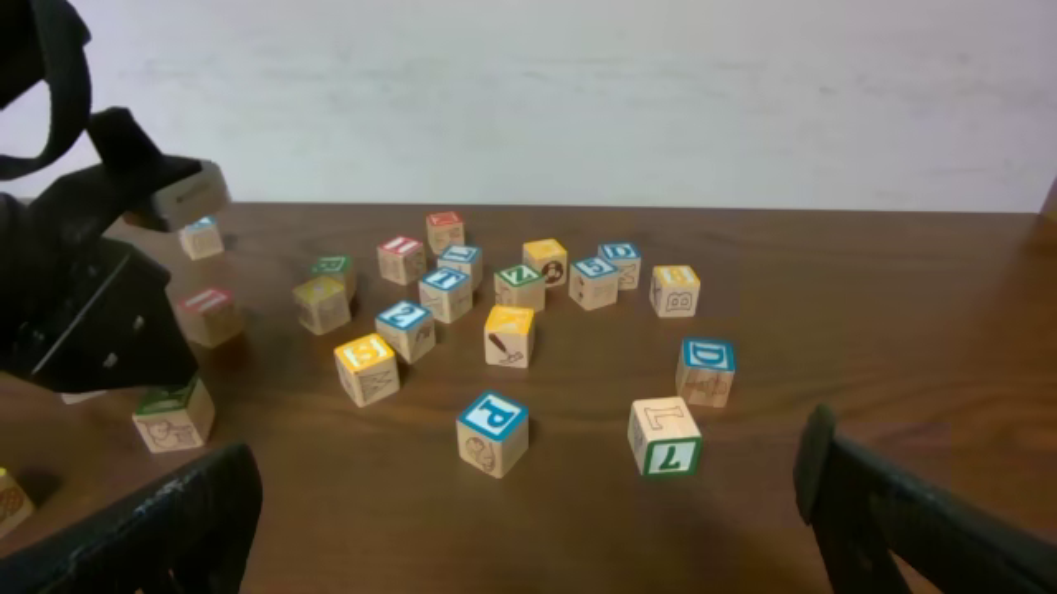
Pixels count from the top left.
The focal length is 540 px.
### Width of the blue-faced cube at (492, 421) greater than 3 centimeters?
Yep

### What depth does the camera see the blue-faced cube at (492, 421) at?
In camera coordinates, the blue-faced cube at (492, 421) has a depth of 11.3 inches.

